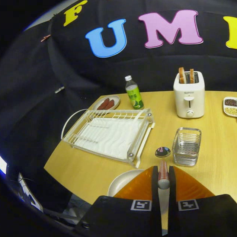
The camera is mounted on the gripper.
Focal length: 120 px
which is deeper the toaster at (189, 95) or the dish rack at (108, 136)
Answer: dish rack
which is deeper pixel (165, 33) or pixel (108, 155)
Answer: pixel (165, 33)
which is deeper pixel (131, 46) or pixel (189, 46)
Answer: pixel (131, 46)
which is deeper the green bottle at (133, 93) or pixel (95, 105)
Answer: pixel (95, 105)
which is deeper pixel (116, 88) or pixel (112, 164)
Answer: pixel (116, 88)
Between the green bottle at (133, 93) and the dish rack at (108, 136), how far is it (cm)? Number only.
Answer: 25.6
